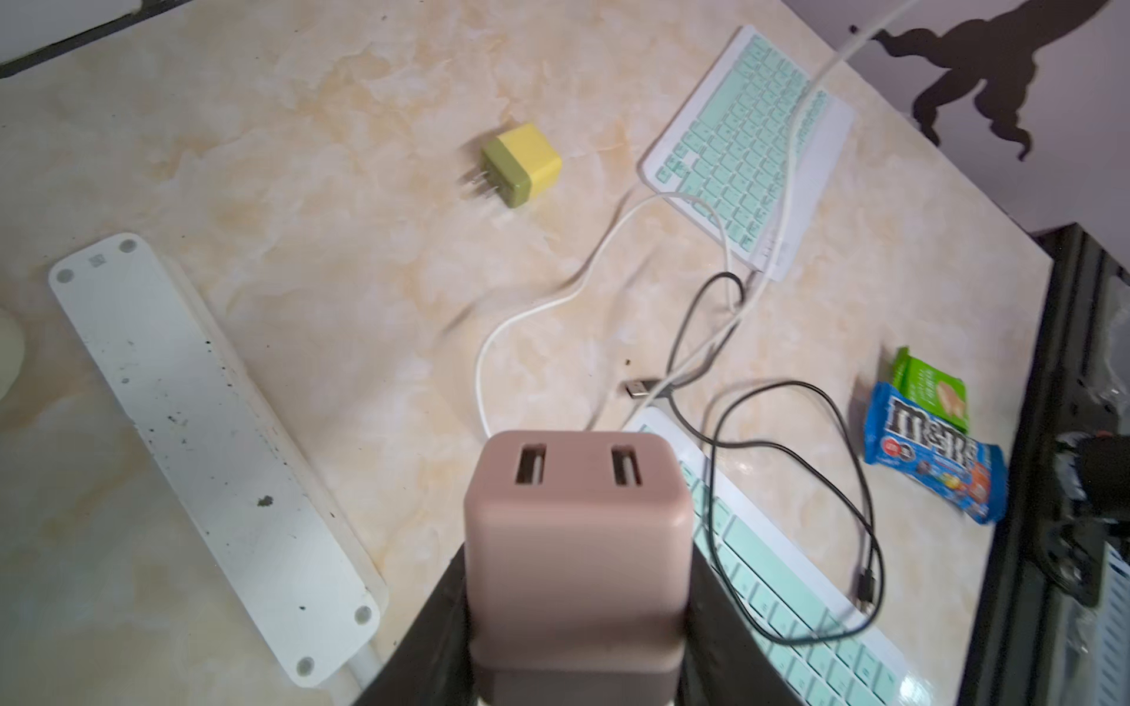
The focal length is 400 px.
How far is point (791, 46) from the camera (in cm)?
44.1
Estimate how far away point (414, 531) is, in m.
0.219
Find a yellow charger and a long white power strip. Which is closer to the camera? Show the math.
Yellow charger: pixel (519, 157), depth ≈ 27.4 cm
Long white power strip: pixel (288, 552), depth ≈ 18.1 cm
Depths: 18.1 < 27.4
Closer to the camera: long white power strip
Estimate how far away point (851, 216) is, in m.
0.389
